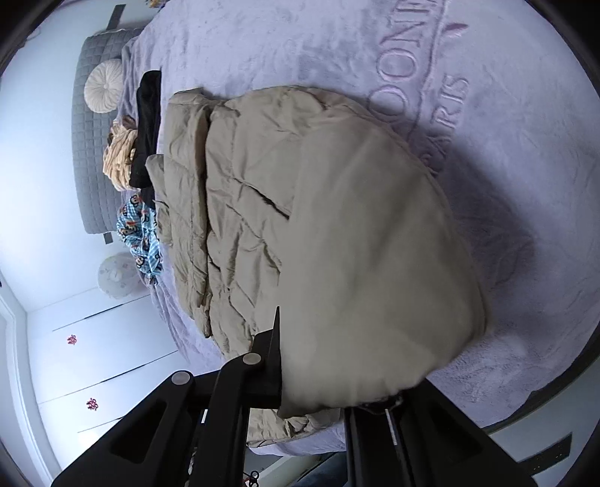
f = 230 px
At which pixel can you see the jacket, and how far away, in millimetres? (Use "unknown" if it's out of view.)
<261, 187>, 175 mm
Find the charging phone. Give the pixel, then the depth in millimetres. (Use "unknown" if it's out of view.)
unknown
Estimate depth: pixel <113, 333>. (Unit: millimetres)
1641 mm.
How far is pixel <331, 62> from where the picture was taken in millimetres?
118 mm.
